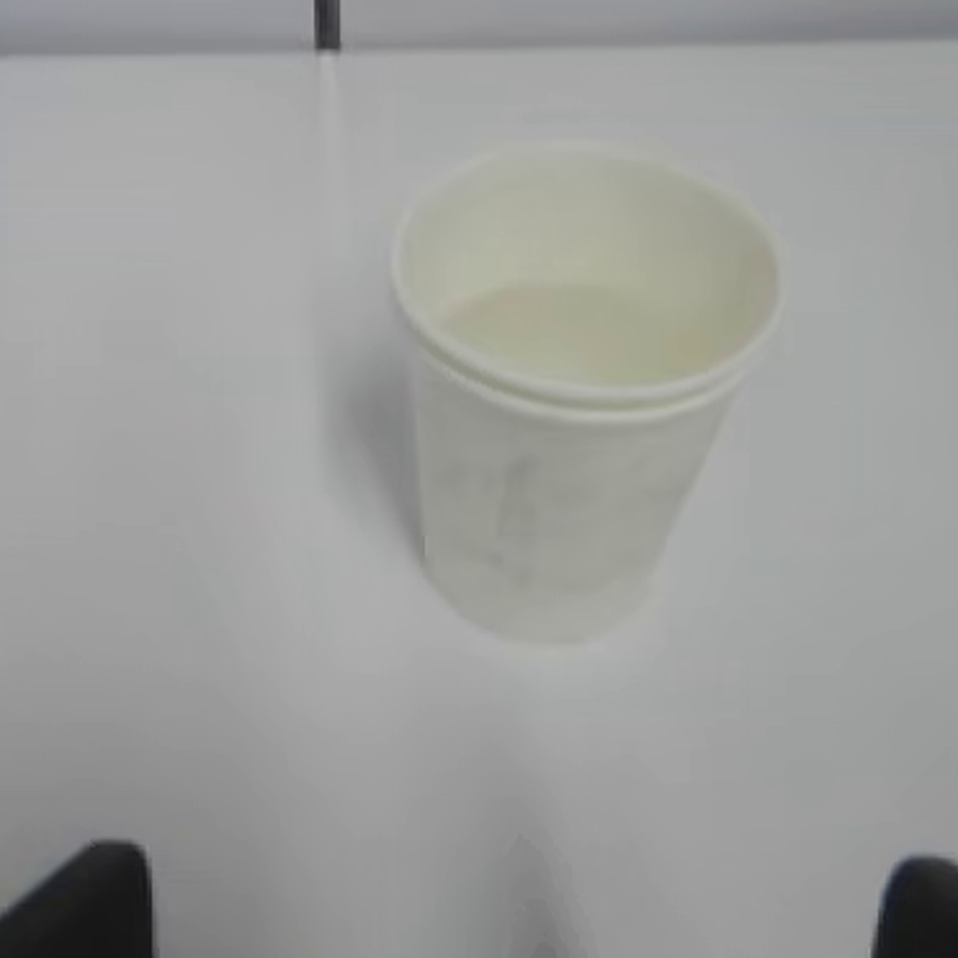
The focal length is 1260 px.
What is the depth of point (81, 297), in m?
0.331
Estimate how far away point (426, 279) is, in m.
0.237
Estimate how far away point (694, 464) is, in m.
0.237
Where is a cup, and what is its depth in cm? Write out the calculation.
Pixel: (585, 289)
Edges: (438, 586), (645, 154)
Apparent size = sqrt((645 - 438)^2 + (586 - 154)^2) = 479 px
Actual size ≈ 9.6 cm
Distance = focal length * actual size / apparent size = 1260 * 9.6 / 479 = 25.3 cm
